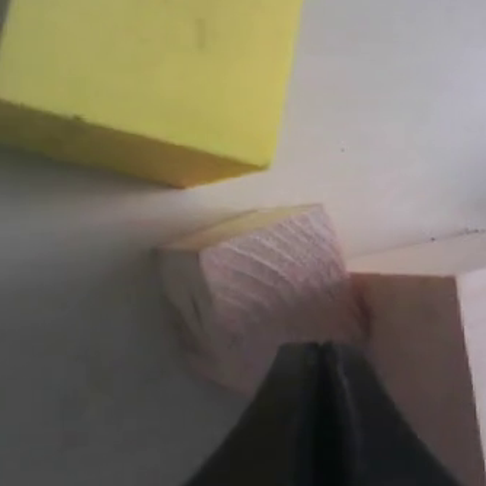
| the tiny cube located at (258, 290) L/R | left |
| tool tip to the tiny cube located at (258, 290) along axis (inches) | 2.2 |
